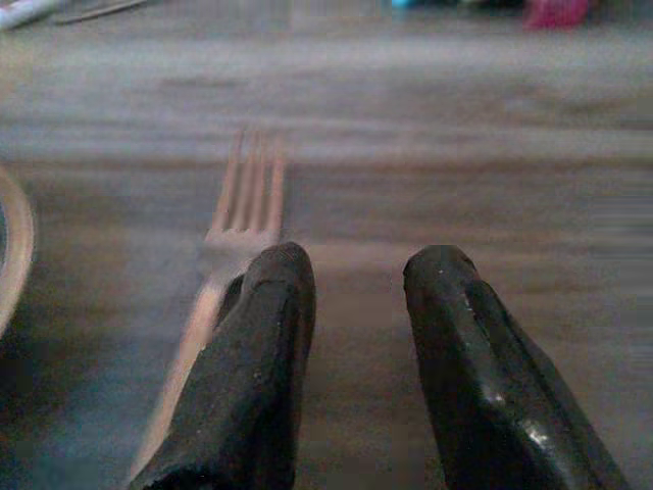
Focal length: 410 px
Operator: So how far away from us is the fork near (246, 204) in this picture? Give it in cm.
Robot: 15.2 cm
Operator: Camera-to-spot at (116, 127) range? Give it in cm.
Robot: 20.5 cm
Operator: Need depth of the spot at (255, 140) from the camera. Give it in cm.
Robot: 18.8 cm
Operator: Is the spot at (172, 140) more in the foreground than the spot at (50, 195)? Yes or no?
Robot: No
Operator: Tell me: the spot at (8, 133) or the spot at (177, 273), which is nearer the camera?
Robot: The spot at (177, 273)
